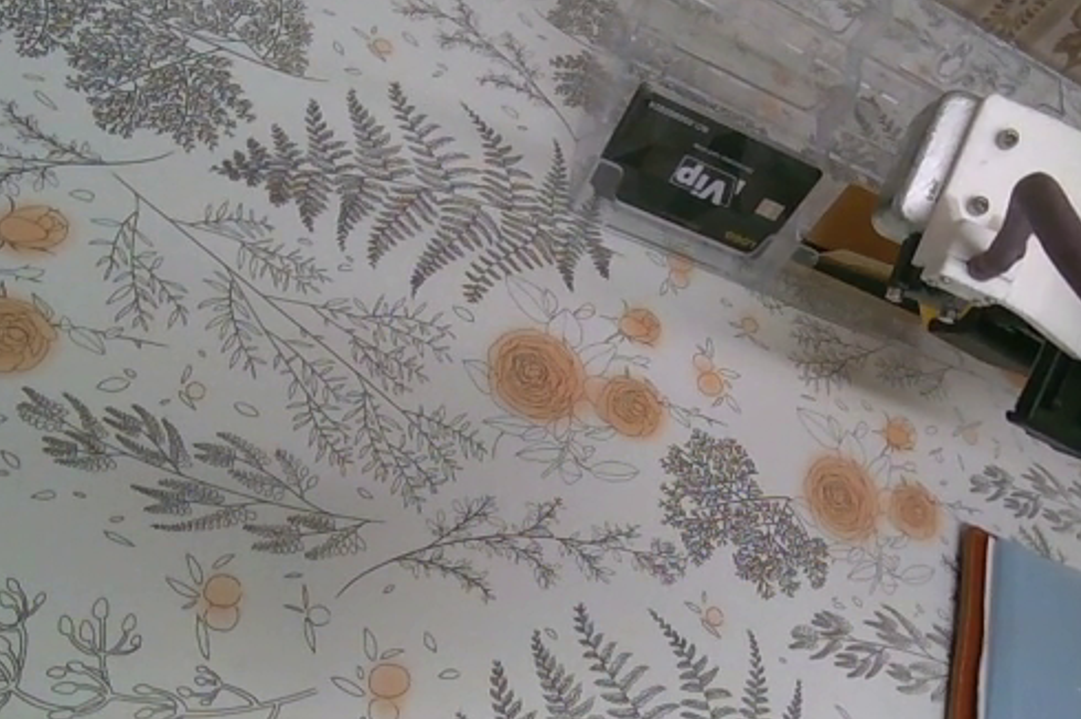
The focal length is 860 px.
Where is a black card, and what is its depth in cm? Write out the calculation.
Pixel: (704, 177)
Edges: (614, 136), (789, 215)
Span in the image = sqrt((789 - 614)^2 + (215 - 136)^2) = 192 px
Actual span: about 8.2 cm
Distance = focal length * actual span / span in the image = 860 * 8.2 / 192 = 36.7 cm
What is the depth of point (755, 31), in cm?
47.4
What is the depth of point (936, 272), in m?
0.241
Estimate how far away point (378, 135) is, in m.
0.345
